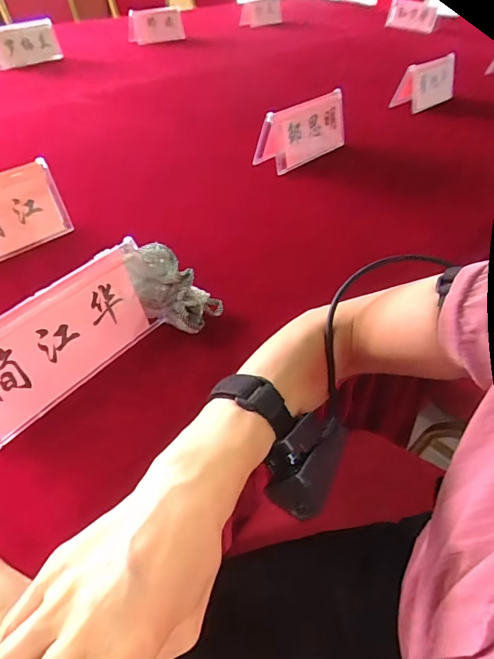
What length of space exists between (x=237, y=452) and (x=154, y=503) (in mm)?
55

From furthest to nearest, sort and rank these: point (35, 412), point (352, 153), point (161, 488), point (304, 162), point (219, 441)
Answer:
point (352, 153)
point (304, 162)
point (35, 412)
point (219, 441)
point (161, 488)

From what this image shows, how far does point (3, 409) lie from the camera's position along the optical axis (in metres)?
0.382

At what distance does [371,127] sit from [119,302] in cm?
96.2

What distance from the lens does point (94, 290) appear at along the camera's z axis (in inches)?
16.77

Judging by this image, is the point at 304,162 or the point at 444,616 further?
the point at 304,162

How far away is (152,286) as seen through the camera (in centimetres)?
48.1

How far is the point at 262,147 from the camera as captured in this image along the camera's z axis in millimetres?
817

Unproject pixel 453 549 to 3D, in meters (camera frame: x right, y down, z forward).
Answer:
(0.120, 0.128, 0.254)

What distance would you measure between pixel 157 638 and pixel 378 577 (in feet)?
1.179

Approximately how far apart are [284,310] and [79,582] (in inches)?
39.94

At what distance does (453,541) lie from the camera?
253 mm

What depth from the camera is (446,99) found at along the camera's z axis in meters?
1.221

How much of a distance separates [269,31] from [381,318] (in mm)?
2470

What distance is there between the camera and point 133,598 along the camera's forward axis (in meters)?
0.183

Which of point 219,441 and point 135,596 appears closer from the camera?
point 135,596

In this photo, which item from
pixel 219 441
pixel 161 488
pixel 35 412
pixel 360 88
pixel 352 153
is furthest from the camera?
pixel 360 88

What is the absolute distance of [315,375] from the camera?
1.072 feet

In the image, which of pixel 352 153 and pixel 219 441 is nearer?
pixel 219 441

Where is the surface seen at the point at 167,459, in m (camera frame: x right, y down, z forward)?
(-0.045, 0.074, 0.246)

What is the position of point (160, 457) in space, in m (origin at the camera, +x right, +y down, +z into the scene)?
(-0.050, 0.074, 0.250)

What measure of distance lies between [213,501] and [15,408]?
24.9cm

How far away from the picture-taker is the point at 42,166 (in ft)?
2.006
